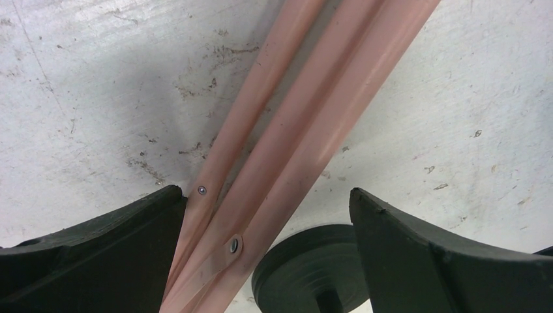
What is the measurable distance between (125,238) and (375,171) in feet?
0.493

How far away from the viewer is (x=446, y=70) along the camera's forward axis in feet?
0.511

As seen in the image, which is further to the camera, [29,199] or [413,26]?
[29,199]

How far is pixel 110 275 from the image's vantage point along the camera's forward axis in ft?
0.276

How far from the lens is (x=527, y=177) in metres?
0.223

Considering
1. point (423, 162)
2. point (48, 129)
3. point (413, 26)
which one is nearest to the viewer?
point (413, 26)

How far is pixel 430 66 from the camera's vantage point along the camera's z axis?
152 millimetres

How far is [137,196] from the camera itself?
0.523ft

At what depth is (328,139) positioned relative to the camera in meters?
0.123

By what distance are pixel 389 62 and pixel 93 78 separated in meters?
0.126

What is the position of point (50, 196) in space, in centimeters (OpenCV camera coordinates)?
(-11.9, 1.9, 14.8)

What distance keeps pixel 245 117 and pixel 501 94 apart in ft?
0.526

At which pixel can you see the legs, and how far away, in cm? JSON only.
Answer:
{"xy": [287, 130], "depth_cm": 13.1}

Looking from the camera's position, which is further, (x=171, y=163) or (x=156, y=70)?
(x=171, y=163)

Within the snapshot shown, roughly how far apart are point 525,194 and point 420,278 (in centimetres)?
23.5

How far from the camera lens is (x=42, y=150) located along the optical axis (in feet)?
0.441

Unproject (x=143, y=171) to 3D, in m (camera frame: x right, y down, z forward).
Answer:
(-0.071, 0.006, 0.152)

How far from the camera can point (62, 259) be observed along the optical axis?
0.215 ft
